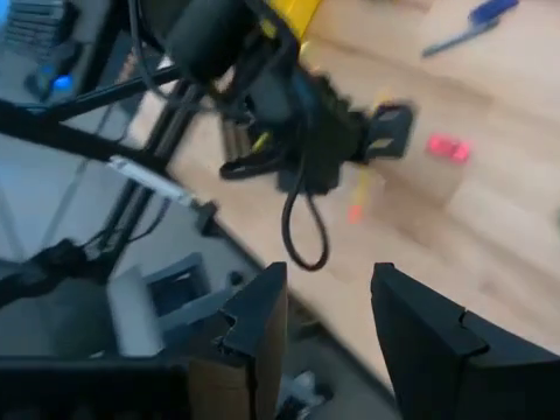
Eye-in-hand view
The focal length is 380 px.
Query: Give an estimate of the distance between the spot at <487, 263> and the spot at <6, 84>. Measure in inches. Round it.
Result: ~54 in
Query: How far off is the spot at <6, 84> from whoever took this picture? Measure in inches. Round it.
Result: ~47 in
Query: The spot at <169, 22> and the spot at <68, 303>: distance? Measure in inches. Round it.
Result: ~35 in
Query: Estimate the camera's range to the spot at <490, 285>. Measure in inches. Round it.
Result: ~15 in
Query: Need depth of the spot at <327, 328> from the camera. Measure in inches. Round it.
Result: ~19 in
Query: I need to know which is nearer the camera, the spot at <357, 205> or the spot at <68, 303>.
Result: the spot at <357, 205>
